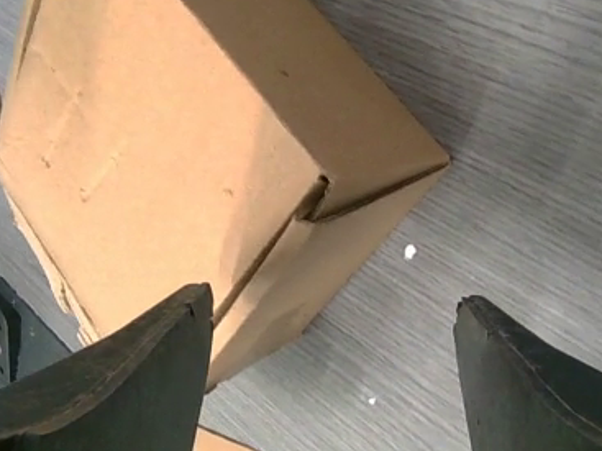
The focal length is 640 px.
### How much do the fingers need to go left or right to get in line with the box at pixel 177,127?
38 millimetres to the left.

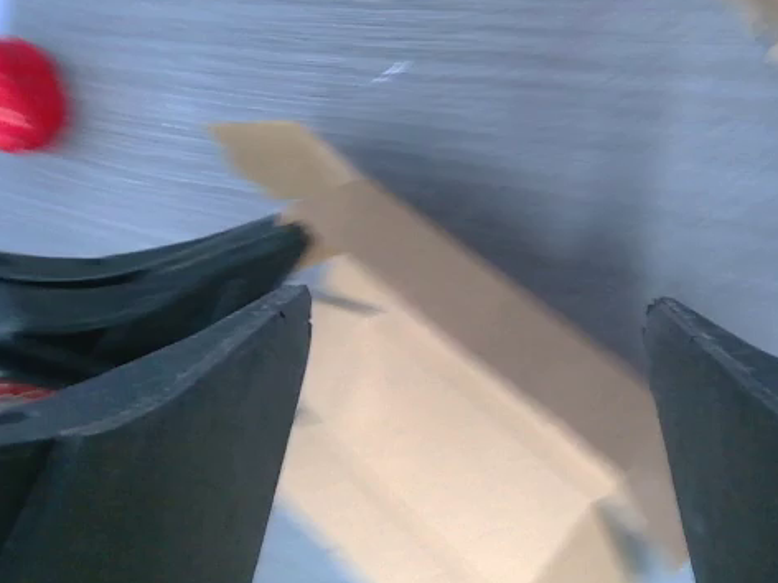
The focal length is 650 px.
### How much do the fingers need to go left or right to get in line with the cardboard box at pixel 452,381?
19 millimetres to the left.

